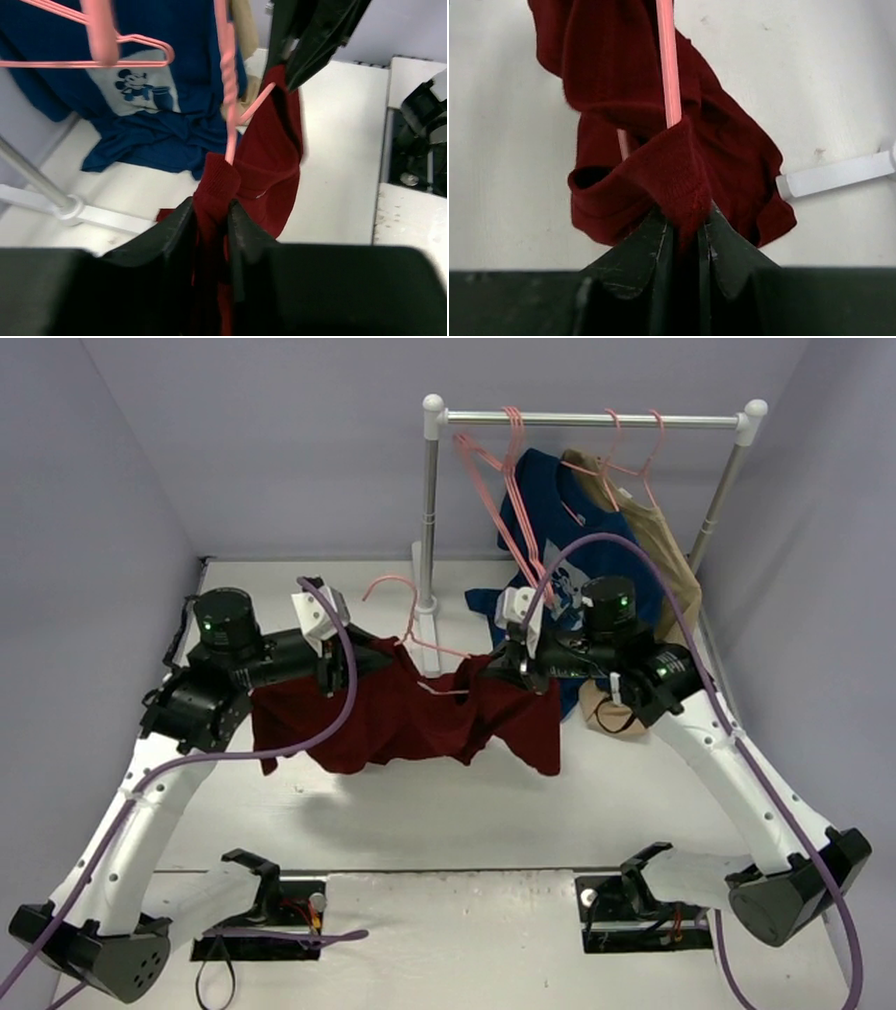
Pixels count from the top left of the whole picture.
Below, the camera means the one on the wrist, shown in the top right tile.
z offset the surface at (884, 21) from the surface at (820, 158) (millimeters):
92
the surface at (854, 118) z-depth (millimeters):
541
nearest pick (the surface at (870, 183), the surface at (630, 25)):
surface at (630, 25)
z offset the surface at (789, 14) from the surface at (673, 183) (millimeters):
466
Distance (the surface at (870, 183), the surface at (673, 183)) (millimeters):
469
